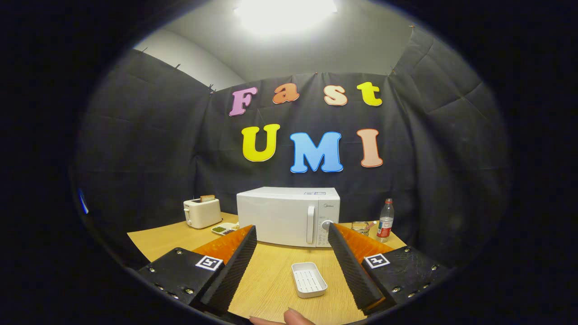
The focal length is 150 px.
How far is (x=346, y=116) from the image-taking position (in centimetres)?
95.1

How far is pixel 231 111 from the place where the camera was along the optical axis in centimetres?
114.9

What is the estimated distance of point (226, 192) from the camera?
3.449 feet

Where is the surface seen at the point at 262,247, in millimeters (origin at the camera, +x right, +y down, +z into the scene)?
(-126, 365, 510)

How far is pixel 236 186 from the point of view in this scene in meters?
1.044

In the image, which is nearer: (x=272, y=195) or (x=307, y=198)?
(x=307, y=198)

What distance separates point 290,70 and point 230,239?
2.981 meters

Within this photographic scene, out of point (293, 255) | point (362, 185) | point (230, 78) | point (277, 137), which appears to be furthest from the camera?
point (230, 78)

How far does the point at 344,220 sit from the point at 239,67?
10.646 ft

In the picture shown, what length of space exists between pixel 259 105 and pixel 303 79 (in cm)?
48.0

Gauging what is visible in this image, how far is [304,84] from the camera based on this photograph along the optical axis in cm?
106.0

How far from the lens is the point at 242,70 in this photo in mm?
2183

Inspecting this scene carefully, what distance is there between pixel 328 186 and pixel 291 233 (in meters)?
0.483

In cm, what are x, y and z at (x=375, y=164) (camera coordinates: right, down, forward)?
(53.6, -2.6, 86.4)

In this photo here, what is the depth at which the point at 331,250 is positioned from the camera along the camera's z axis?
1.513 feet

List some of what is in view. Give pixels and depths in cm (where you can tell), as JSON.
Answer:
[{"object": "glass", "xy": [360, 227]}, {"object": "small dish", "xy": [222, 229], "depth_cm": 64.6}, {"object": "small white ribbed tray", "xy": [309, 279]}, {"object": "plastic bottle", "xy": [385, 221], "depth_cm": 46.2}, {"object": "wooden table", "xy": [271, 275], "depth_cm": 32.6}, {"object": "vertical handle", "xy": [310, 224], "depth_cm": 47.9}]

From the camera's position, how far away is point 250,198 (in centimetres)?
54.5

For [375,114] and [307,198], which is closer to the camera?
[307,198]
